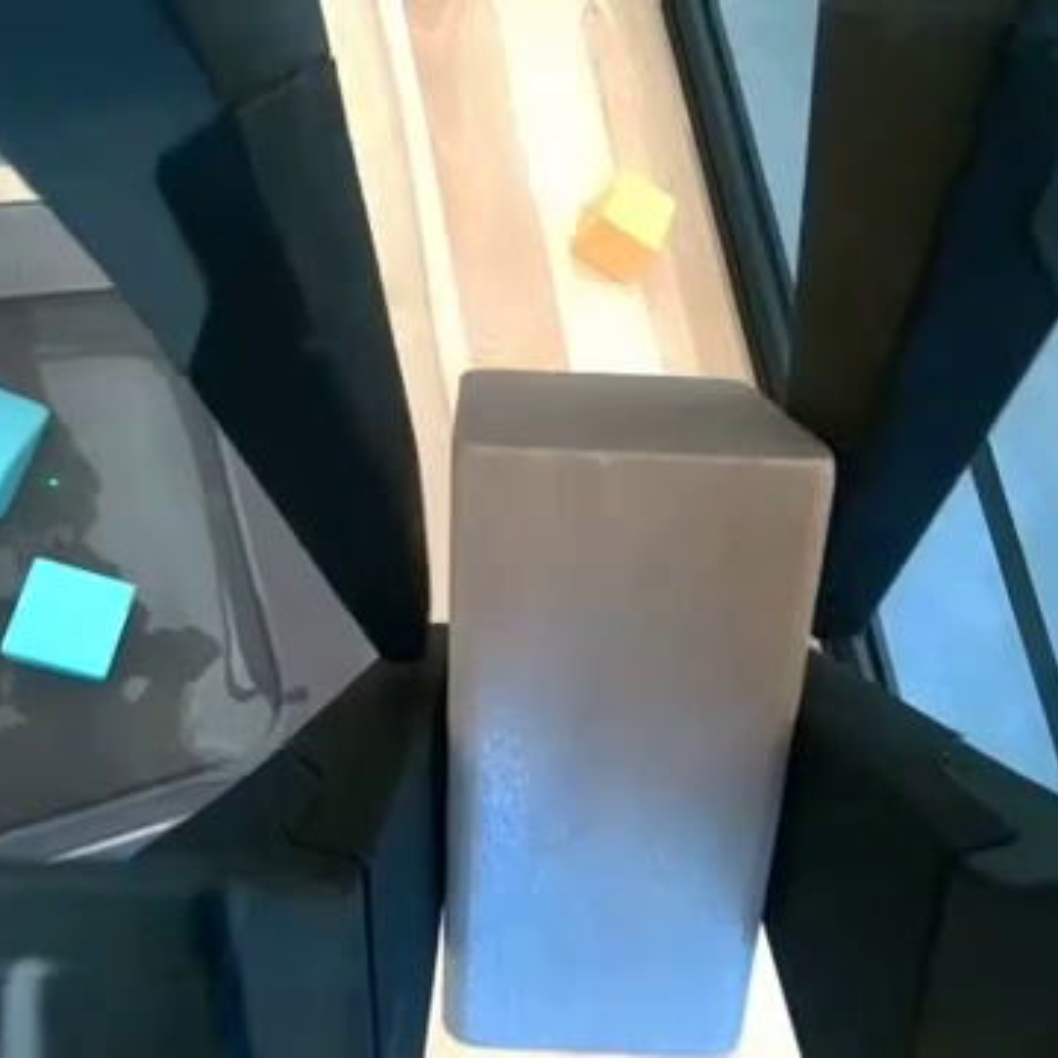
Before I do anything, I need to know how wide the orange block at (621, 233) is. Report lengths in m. 0.035 m
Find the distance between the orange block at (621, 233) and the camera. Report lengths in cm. 41.8 cm
